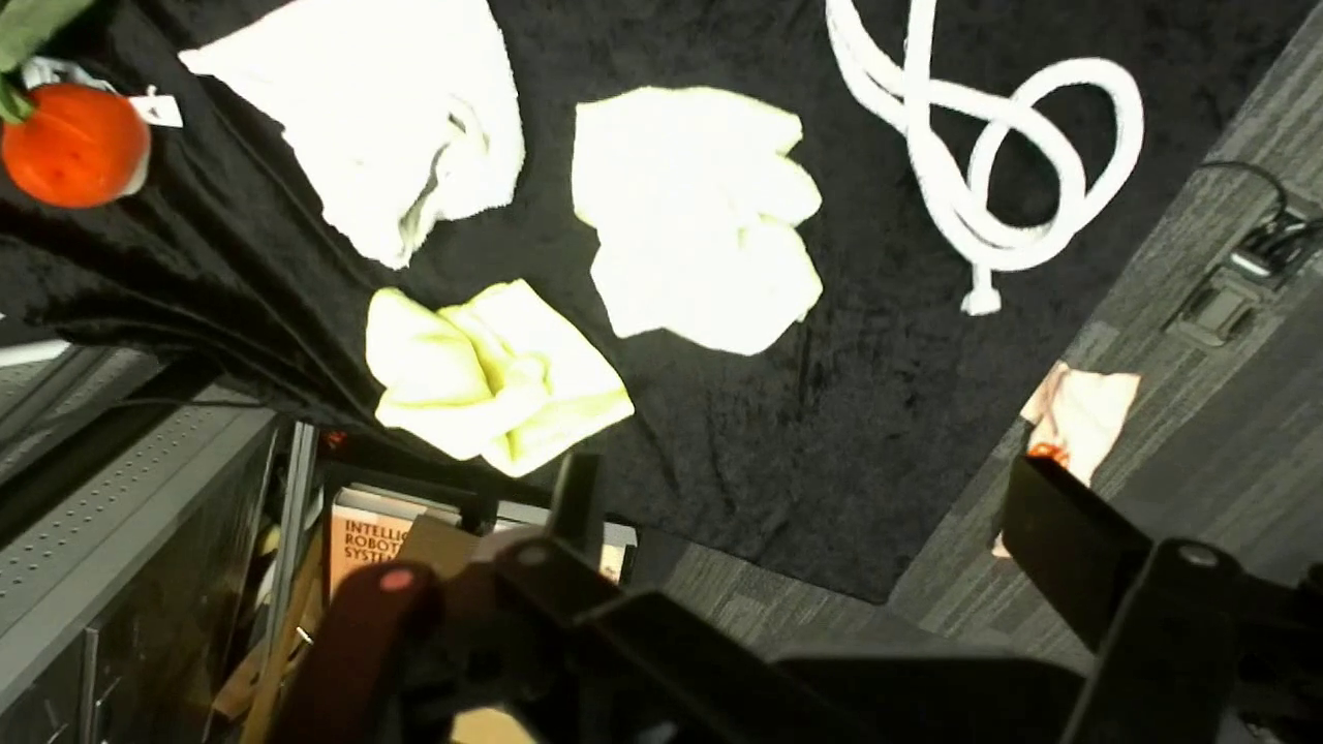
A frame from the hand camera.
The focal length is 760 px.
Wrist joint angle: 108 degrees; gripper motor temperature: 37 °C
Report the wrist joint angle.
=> 108 degrees
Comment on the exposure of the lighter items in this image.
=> Overexposed, with most detail washed out.
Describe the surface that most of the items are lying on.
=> They are lying on a dark, velvety black cloth.
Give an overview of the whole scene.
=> Several pale, crumpled cloths and a looped white hose or cord are spread over a black fabric, with a round red-orange object with green parts at the upper left. Dark gripper parts fill the bottom of the view, near some books and a grey cabinet-like structure. Grey flooring and a pinkish piece of fabric are visible on the right.
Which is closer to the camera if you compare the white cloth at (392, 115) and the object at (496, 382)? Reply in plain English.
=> That's the white cloth.
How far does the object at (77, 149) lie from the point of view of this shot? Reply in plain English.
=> Close to 472 millimetres.
